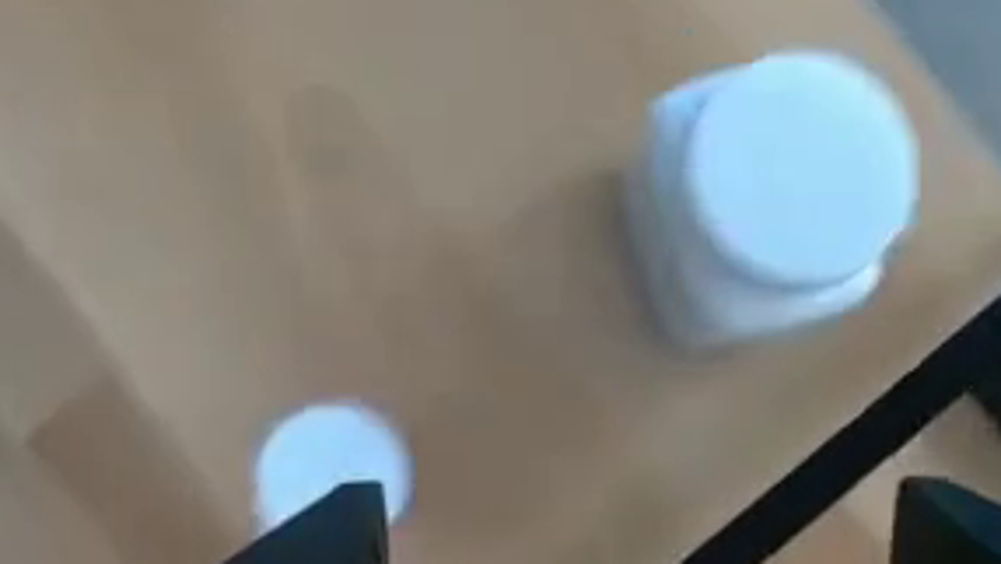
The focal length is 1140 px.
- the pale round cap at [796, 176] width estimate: 3.9 cm
